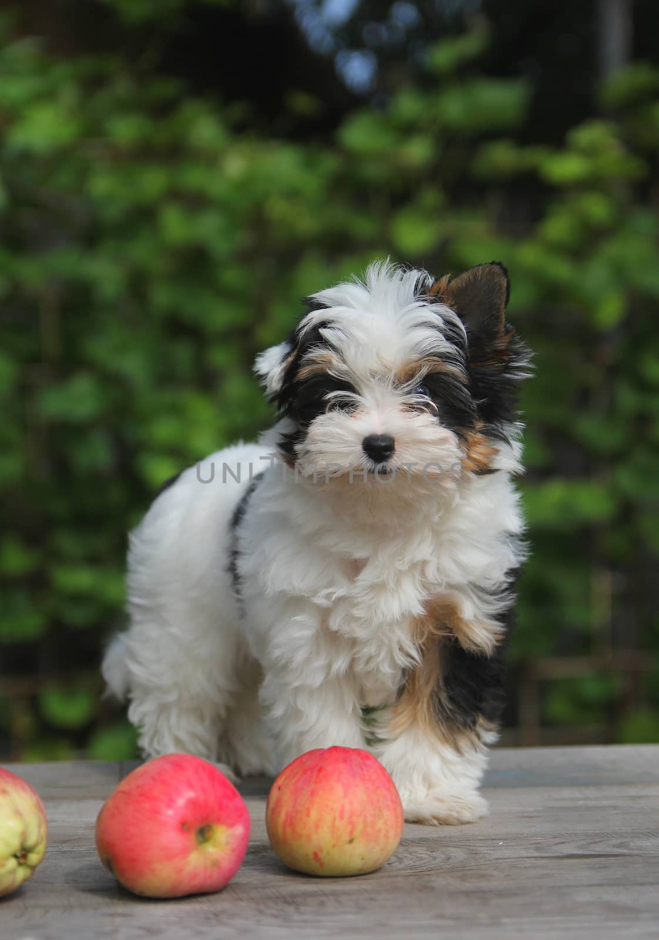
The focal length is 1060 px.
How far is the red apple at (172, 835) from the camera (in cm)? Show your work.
Endpoints: (95, 826), (250, 826)
True span ~ 30.6 cm
Span in pixels = 250 - 95 = 155 px
Depth = focal length * true span / span in pixels = 1060 * 30.6 / 155 = 209.3 cm
